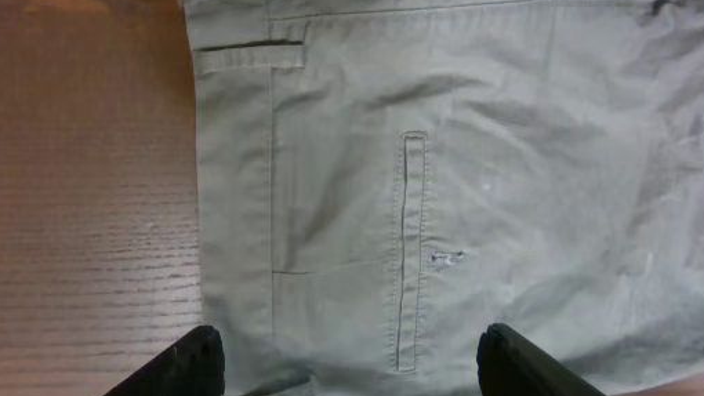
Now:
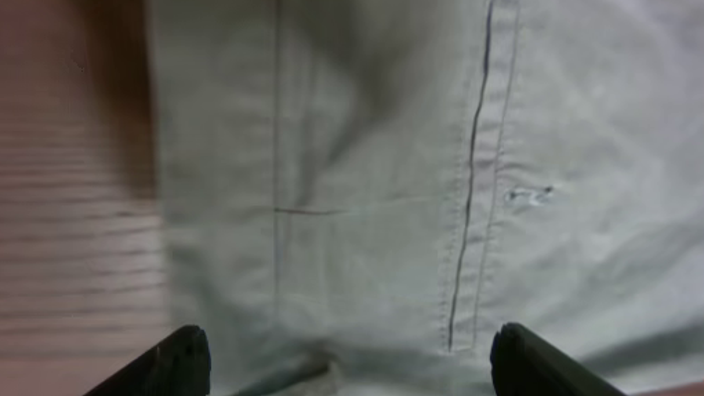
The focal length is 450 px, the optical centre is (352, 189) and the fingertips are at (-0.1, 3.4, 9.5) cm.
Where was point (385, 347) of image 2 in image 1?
[350, 366]
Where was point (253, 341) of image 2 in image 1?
[258, 359]
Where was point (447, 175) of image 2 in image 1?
[386, 246]
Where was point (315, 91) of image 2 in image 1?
[296, 197]
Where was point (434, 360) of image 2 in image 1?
[385, 377]
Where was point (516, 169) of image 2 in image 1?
[434, 240]
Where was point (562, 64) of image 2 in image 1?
[458, 172]
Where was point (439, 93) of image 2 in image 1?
[375, 195]
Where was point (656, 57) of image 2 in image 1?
[526, 164]
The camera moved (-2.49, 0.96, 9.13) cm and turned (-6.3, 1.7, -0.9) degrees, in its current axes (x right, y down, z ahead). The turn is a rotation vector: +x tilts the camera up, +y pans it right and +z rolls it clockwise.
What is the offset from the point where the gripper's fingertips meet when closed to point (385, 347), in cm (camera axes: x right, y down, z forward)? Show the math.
In image 1: (350, 366)
Lens distortion: small
Corrected for the turn = (350, 366) rotated by (6.3, -1.7, 0.9) degrees = (335, 311)
Disparity in x = 335 − 385 = -50 px
Pixels from centre = 335 − 352 = -17 px
Depth = (focal length × move right − pixels from centre × move ahead) ÷ disparity = (450 × (-2.49) − (-17) × 9.13) ÷ (-50) = (-1120.5 − (-155.21)) ÷ (-50) = -965.29 ÷ (-50) = 19.3 cm
Right of the camera = (x − centre x) × depth ÷ focal length = (385 − 352) × 19.3 ÷ 450 = 1.4 cm
Down from the camera = (y − centre y) × depth ÷ focal length = (347 − 189) × 19.3 ÷ 450 = 6.8 cm
From the fingertips = (right, down, depth) − fingertips = (1.4, 6.8, 19.3) − (-0.1, 3.4, 9.5) = (1.5, 3.4, 9.8) cm
If I closed now, would that point be between the fingertips? no
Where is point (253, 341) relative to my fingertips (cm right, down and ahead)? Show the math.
In image 1: (258, 359)
Lens distortion: small
Corrected for the turn = (258, 359) rotated by (6.3, -1.7, 0.9) degrees = (245, 304)
Disparity in y = 304 − 341 = -37 px
Pixels from centre = 304 − 189 = 115 px
Depth = (focal length × move down − pixels from centre × move ahead) ÷ disparity = (450 × 0.96 − 115 × 9.13) ÷ (-37) = (432 − 1049.95) ÷ (-37) = -617.95 ÷ (-37) = 16.7 cm
Right of the camera = (x − centre x) × depth ÷ focal length = (253 − 352) × 16.7 ÷ 450 = -3.7 cm
Down from the camera = (y − centre y) × depth ÷ focal length = (341 − 189) × 16.7 ÷ 450 = 5.6 cm
From the fingertips = (right, down, depth) − fingertips = (-3.7, 5.6, 16.7) − (-0.1, 3.4, 9.5) = (-3.6, 2.2, 7.2) cm
If I closed now, would that point be between the fingertips? no
